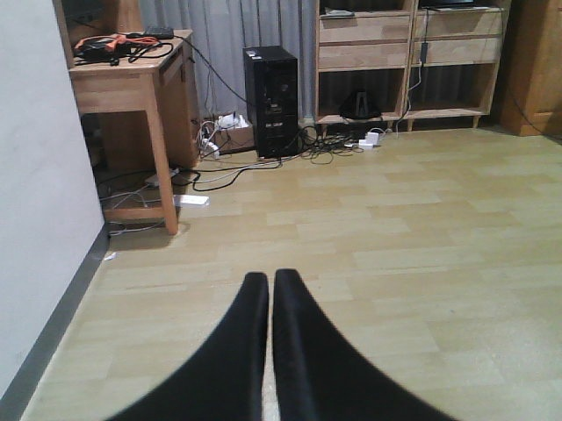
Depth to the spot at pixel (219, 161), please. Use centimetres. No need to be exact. about 269 cm
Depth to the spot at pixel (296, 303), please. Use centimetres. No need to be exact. about 10 cm
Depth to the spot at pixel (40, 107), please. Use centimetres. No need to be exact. about 136 cm
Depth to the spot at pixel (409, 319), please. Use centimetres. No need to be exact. about 140 cm
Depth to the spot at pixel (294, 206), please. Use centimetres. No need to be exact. about 211 cm
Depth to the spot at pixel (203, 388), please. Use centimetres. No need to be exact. about 8 cm
